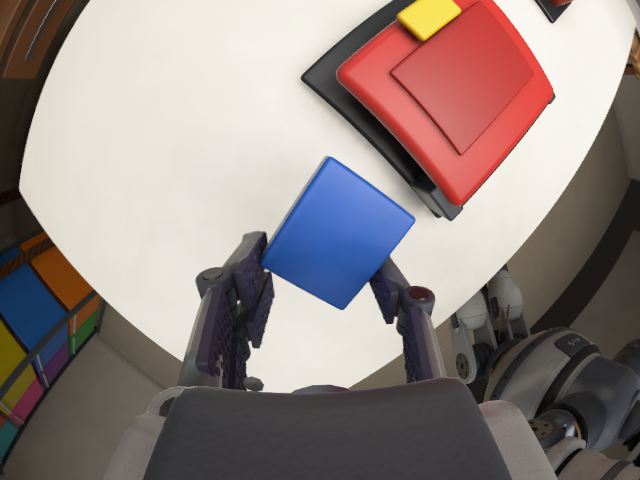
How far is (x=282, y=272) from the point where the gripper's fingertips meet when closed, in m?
0.02

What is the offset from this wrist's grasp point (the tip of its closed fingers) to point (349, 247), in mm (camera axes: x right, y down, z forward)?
(14, -17, -20)

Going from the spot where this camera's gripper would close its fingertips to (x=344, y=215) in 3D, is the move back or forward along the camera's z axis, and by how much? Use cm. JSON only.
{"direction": "back", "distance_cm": 2.5}

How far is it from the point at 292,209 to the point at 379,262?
4.7 cm

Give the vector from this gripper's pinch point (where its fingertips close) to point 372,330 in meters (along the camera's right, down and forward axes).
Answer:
(0.076, 0.110, 0.205)

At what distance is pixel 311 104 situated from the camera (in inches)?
8.91

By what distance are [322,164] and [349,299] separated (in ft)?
0.22

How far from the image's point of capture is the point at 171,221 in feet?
0.88

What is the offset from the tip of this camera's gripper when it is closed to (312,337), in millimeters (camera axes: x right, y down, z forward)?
(-10, 120, 207)

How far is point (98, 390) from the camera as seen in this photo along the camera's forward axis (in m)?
1.07

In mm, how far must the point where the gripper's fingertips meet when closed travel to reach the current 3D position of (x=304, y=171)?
153

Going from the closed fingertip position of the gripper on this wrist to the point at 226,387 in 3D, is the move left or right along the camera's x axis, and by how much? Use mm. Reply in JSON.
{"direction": "left", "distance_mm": 26}

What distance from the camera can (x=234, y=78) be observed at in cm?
21.2

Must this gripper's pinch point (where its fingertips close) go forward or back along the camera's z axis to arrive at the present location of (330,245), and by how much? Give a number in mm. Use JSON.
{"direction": "back", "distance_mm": 20}

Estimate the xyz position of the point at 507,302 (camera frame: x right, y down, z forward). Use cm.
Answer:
(53.5, 17.8, 54.9)

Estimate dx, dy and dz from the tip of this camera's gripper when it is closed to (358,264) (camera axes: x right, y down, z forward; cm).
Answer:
(1.9, -0.9, -1.6)

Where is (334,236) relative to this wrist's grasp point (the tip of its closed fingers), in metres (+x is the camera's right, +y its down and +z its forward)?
(0.007, -0.022, -0.022)

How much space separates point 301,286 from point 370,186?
5.7 centimetres

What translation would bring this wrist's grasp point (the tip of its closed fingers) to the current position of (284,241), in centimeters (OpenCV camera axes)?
(-1.5, -2.0, -2.1)

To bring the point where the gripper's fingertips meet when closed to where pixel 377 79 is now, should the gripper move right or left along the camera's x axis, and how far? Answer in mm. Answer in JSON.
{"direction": "right", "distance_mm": 44}
